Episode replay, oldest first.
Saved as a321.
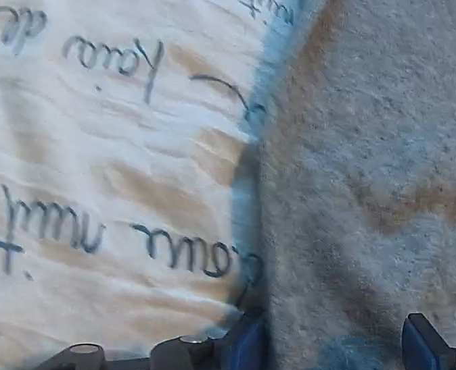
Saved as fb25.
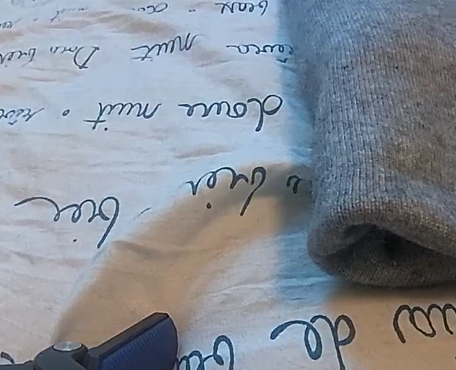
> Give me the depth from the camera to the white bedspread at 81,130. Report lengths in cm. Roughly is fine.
Roughly 23 cm.
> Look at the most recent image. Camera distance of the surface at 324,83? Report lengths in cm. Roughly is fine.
Roughly 17 cm.
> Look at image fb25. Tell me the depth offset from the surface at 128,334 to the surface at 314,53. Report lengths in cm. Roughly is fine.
My estimate is 8 cm.
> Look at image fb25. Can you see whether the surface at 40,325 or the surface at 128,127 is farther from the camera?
It would be the surface at 128,127.
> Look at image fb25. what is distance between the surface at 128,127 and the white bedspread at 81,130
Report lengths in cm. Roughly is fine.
Looks like 2 cm.
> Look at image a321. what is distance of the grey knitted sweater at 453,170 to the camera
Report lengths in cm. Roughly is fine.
22 cm, roughly.
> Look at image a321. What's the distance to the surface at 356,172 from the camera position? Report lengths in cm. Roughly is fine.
It's about 19 cm away.
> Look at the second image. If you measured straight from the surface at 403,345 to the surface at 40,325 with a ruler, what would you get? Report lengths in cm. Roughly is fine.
About 11 cm, straight-line.
